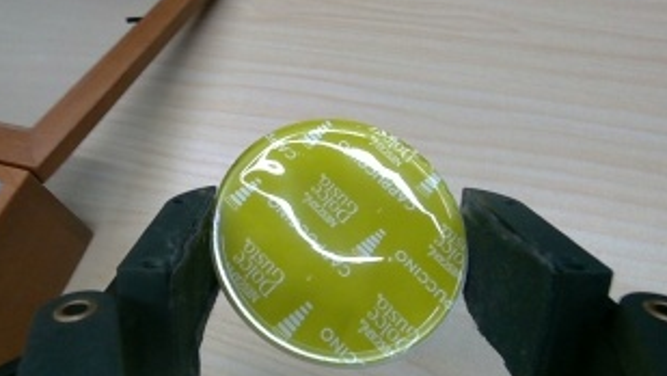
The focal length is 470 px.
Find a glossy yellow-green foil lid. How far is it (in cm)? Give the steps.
Position in the image: (339, 238)
Opposite edges: (214, 242), (465, 242)
Size in pixels = 465 - 214 = 251 px
Actual size: about 4.6 cm
Distance from the camera = focal length * actual size / size in pixels = 470 * 4.6 / 251 = 8.6 cm
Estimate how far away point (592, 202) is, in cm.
19.4
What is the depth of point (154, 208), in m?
0.219
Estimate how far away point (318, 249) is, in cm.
8.4
